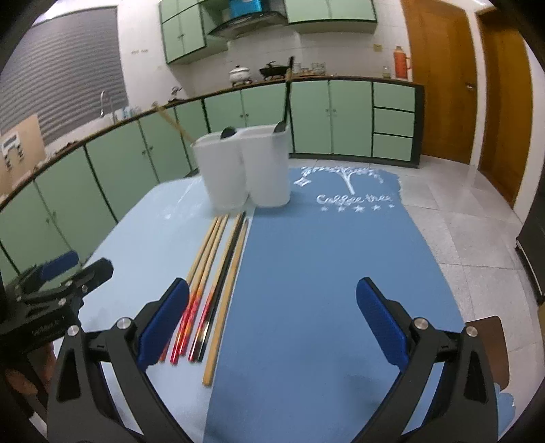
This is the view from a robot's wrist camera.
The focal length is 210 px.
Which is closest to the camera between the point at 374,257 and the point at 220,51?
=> the point at 374,257
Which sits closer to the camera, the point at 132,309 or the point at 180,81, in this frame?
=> the point at 132,309
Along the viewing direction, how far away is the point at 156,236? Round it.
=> 0.32m
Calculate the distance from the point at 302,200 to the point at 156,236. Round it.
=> 0.26m
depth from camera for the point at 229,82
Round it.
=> 2.15m
